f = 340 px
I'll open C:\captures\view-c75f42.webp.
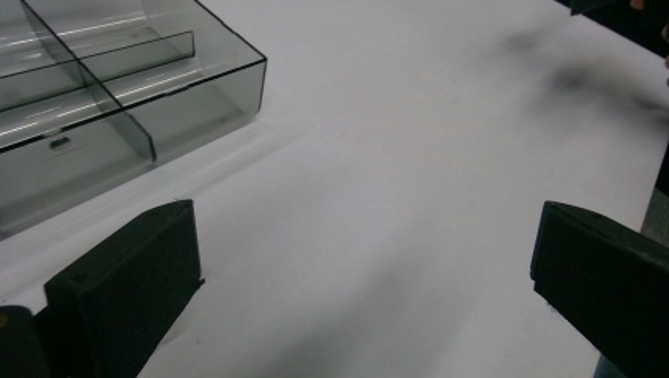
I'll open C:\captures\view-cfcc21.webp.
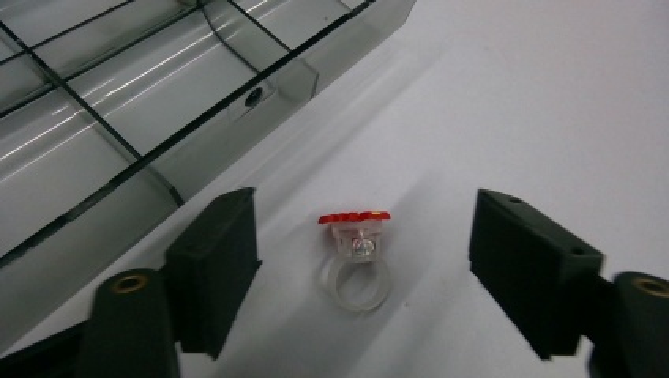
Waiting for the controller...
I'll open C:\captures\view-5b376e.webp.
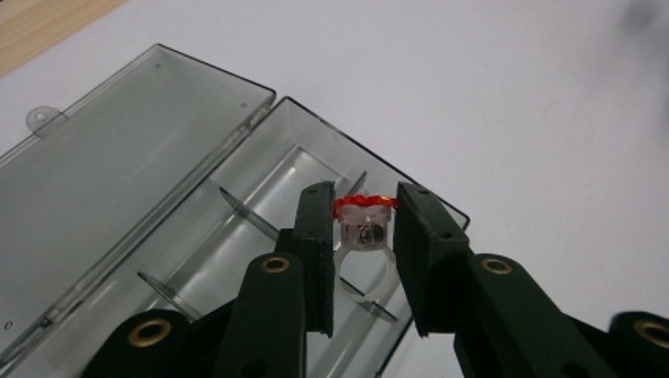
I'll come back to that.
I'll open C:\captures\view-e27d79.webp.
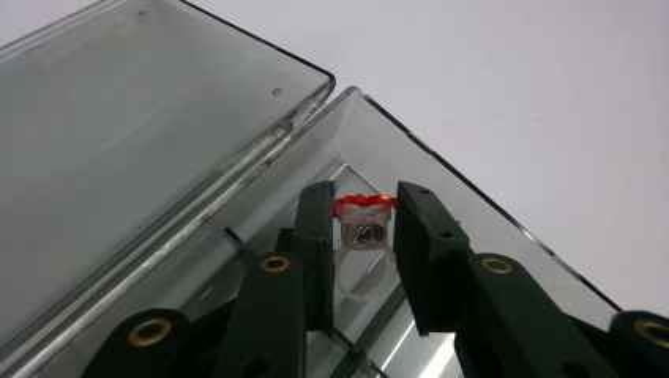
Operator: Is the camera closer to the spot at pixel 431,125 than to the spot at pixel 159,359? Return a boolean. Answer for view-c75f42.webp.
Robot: false
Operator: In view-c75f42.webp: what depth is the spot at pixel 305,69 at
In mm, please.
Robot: 240
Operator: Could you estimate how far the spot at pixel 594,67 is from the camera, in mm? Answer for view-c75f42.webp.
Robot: 362
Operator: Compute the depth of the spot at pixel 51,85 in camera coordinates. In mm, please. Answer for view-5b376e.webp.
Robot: 239
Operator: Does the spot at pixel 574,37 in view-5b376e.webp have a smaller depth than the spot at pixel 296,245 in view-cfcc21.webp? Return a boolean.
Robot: false
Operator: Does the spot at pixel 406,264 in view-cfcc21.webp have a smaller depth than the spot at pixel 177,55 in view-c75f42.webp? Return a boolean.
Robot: true
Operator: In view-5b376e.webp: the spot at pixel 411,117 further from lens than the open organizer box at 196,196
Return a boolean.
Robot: true
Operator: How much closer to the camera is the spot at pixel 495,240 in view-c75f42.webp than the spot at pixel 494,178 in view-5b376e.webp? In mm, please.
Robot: 49
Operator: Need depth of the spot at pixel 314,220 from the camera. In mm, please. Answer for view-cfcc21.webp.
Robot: 126
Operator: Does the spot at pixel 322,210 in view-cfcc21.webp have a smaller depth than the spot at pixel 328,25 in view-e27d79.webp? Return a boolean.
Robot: true
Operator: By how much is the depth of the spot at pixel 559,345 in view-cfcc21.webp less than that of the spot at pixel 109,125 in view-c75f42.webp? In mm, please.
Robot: 56
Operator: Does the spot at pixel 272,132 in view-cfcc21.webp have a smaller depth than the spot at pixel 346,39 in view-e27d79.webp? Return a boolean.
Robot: true
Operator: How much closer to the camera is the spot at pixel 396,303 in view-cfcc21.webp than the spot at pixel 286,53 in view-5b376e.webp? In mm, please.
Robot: 145
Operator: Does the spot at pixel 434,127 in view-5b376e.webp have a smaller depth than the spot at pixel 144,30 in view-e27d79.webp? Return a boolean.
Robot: false
